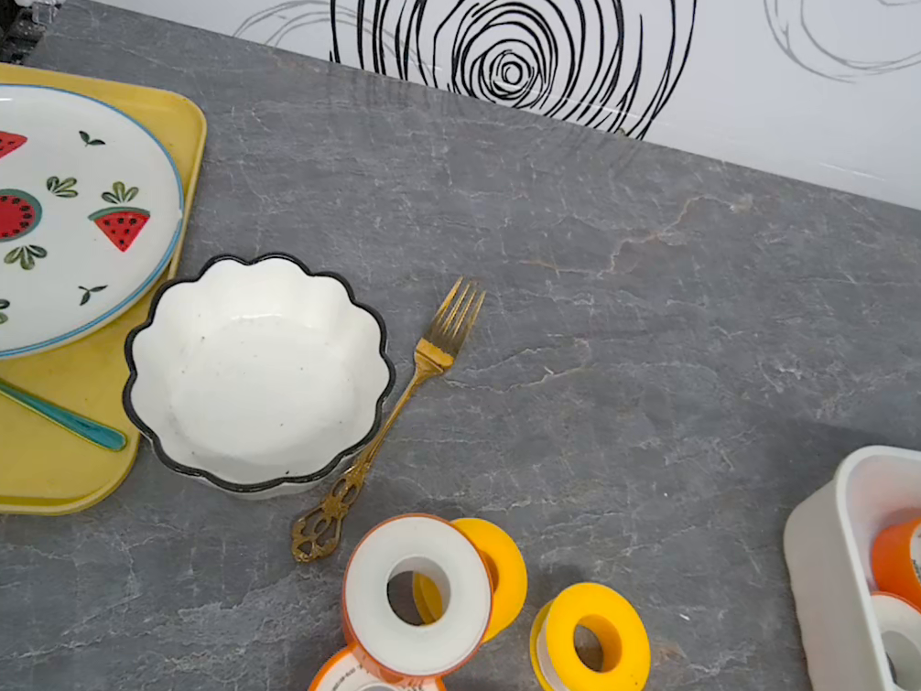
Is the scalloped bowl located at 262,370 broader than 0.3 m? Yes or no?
no
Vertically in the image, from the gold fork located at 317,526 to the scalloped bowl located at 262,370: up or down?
up
